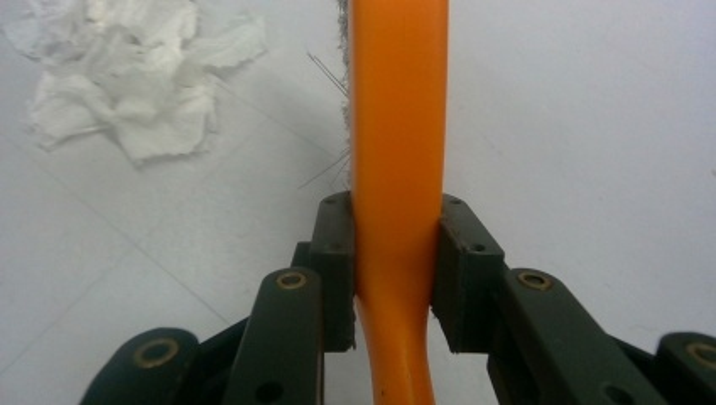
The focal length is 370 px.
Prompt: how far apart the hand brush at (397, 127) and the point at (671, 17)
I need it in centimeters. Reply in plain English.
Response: From the hand brush at (397, 127) to the point at (671, 17) it is 29 cm.

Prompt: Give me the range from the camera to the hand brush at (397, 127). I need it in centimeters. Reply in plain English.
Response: Relative to the camera, the hand brush at (397, 127) sits at a depth of 8 cm.

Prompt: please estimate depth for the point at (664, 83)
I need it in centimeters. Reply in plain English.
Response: Relative to the camera, the point at (664, 83) sits at a depth of 22 cm.

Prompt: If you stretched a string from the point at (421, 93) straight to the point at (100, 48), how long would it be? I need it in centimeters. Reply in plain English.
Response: Going straight from the point at (421, 93) to the point at (100, 48) covers 23 cm.

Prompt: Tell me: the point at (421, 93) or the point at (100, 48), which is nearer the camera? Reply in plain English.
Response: In the comparison between the point at (421, 93) and the point at (100, 48), the closer to the camera is the point at (421, 93).

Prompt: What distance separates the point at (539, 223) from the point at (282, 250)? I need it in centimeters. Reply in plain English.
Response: The estimated distance from the point at (282, 250) to the point at (539, 223) is 12 cm.

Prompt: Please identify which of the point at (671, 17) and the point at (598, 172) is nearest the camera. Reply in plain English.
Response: Of the point at (671, 17) and the point at (598, 172), the camera is closer to the point at (598, 172).

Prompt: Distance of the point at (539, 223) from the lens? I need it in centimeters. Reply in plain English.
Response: The camera sees the point at (539, 223) at a depth of 18 cm.

